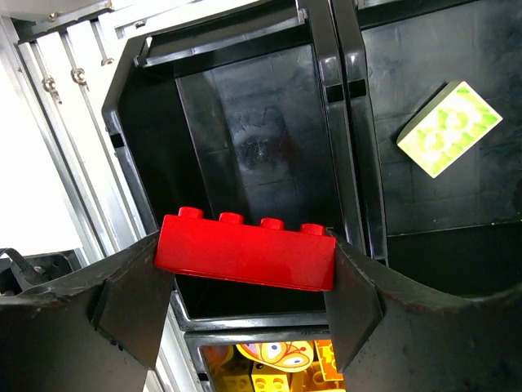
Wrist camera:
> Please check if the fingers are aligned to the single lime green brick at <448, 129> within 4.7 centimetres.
no
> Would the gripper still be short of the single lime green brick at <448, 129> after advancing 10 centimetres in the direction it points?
no
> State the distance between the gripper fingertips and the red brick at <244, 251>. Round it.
4 centimetres
